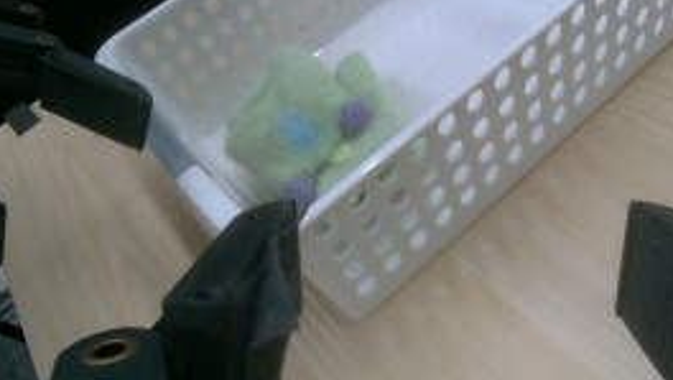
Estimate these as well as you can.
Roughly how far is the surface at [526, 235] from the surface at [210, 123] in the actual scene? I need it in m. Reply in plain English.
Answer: Measured point to point, the surface at [526, 235] and the surface at [210, 123] are 0.225 m apart.
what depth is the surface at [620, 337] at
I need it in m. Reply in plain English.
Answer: From the viewpoint of this photo, the surface at [620, 337] is 0.199 m away.
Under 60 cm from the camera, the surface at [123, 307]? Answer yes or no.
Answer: Yes.
